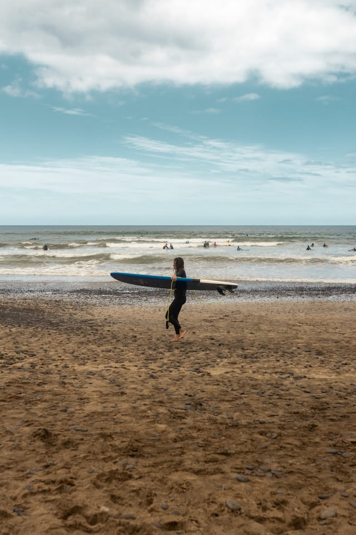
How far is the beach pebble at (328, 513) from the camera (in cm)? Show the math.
Edge pixels: (319, 517), (337, 512)
Actual size ~ 15.5 cm
Size in pixels = sqrt((337 - 319)**2 + (517 - 512)**2) = 19 px
Focal length ~ 390 px
Distance from the camera = focal length * actual size / size in pixels = 390 * 15.5 / 19 = 318.2 cm
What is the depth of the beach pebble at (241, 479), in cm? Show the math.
Edge pixels: (232, 477), (249, 479)
Actual size ~ 15.9 cm
Size in pixels = sqrt((249 - 232)**2 + (479 - 477)**2) = 17 px
Distance from the camera = focal length * actual size / size in pixels = 390 * 15.9 / 17 = 364.8 cm
